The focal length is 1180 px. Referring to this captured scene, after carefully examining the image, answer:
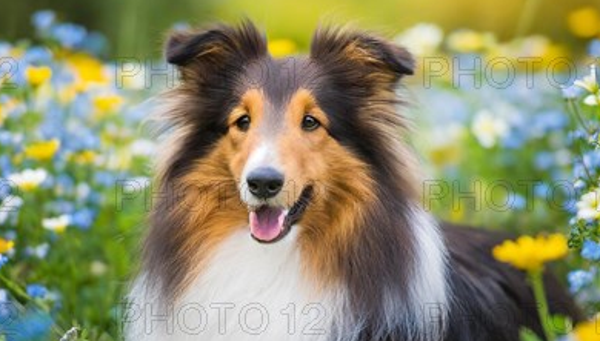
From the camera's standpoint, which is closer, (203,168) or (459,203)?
(203,168)

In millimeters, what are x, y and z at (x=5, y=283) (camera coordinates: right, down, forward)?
(-1343, 515, 5326)

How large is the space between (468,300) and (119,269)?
2.13m

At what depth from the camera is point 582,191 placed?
4819mm

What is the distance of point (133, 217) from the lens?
20.9 ft

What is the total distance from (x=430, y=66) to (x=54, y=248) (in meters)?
4.27

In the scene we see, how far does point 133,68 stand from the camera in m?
7.12

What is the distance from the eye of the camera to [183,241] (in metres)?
4.62

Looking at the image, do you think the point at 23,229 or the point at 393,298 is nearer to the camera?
the point at 393,298

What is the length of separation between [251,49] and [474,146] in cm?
390

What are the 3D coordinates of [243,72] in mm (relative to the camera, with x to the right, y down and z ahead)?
(-222, -385, 4649)

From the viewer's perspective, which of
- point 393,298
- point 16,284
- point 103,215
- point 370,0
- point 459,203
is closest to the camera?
point 393,298

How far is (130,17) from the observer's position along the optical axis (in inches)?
364

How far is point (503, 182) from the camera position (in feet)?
25.7

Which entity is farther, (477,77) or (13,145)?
(477,77)

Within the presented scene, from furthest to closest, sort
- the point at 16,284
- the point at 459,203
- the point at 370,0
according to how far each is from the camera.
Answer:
the point at 370,0, the point at 459,203, the point at 16,284

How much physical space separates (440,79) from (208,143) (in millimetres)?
5142

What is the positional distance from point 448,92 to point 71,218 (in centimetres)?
428

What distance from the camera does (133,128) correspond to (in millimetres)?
7623

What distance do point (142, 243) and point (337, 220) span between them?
0.89 m

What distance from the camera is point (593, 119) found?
5.49m

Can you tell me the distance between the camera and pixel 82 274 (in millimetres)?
6043

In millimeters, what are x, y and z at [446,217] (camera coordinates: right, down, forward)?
(963, 308, 7745)
